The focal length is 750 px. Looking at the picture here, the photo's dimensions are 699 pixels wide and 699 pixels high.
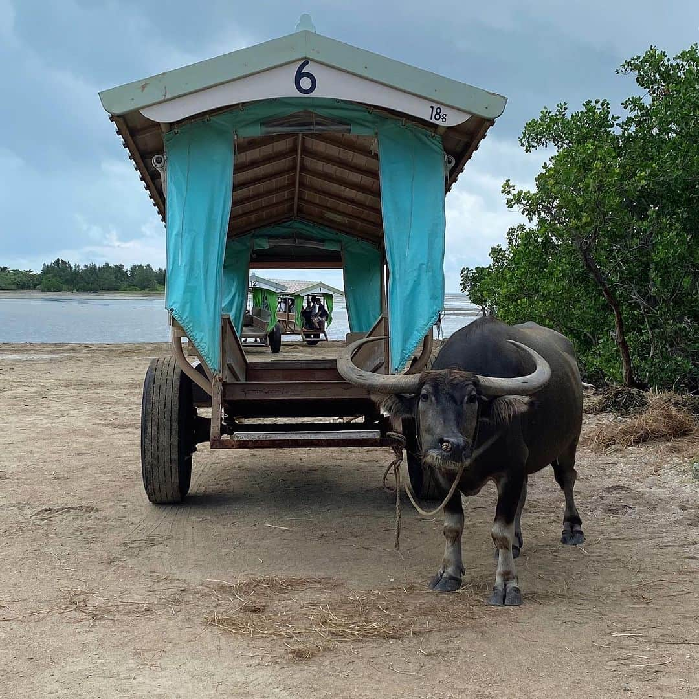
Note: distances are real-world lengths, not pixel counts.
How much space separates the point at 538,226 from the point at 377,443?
16.3 ft

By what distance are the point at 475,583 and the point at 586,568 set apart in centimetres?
75

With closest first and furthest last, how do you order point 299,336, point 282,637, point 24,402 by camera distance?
point 282,637 → point 24,402 → point 299,336

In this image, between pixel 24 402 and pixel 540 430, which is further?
pixel 24 402

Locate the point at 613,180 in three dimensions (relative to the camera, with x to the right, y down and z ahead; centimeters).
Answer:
(264, -168, 749)

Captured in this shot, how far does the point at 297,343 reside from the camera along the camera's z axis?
25406 mm

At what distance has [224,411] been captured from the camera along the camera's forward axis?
5.60 m

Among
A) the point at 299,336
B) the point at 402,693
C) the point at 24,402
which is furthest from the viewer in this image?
the point at 299,336

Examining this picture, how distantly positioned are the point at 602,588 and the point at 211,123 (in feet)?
12.1

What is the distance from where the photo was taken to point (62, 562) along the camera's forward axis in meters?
4.37

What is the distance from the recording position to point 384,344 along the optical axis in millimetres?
6148

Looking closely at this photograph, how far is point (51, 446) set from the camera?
7.69 metres

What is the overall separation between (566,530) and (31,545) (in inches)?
134

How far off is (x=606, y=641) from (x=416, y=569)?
1269mm

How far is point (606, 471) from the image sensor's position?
22.4 ft

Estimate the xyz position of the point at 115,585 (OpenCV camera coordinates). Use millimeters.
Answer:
(-1254, 1264, 4016)

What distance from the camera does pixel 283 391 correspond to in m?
5.30

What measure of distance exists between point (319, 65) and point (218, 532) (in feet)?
10.2

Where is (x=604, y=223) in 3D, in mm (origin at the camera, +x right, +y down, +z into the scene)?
(2697, -1333, 7938)

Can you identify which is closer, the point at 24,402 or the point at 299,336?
the point at 24,402

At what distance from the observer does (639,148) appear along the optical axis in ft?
27.7

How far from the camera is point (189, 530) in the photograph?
16.6ft

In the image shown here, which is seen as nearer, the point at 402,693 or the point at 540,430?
the point at 402,693
